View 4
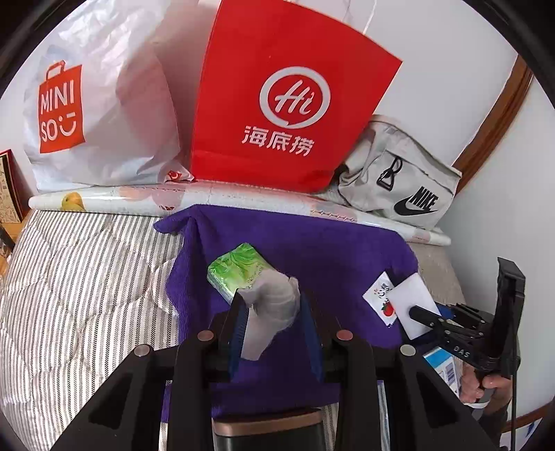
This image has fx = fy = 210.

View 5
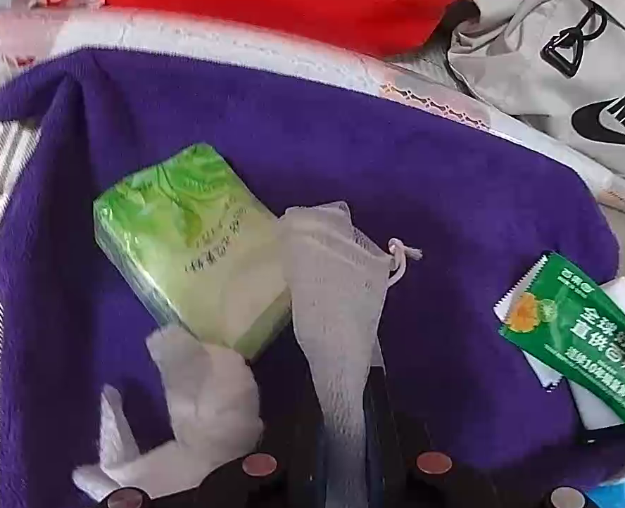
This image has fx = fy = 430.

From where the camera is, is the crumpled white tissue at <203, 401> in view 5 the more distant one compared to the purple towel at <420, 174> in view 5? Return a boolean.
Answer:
False
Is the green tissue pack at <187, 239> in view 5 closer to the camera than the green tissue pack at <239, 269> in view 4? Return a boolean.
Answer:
True
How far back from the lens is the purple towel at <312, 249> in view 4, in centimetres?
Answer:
27.9 centimeters
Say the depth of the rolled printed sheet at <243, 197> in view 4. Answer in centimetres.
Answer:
25.5 centimeters
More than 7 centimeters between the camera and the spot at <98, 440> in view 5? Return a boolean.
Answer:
True
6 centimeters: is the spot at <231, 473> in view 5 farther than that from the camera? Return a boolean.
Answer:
True
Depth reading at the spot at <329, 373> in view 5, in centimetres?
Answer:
10.7 centimeters
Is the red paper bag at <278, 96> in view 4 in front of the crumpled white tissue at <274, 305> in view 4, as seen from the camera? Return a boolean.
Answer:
False
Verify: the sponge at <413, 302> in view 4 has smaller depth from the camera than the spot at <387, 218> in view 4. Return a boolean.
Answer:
True
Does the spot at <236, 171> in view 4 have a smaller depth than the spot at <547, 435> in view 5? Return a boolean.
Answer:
False
